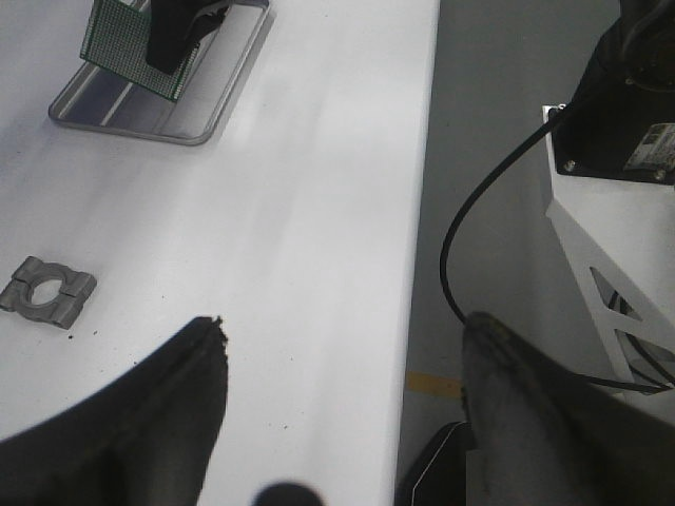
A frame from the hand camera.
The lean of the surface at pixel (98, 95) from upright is 89°.
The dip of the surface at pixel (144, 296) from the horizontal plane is 0°.
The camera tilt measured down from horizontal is 56°.
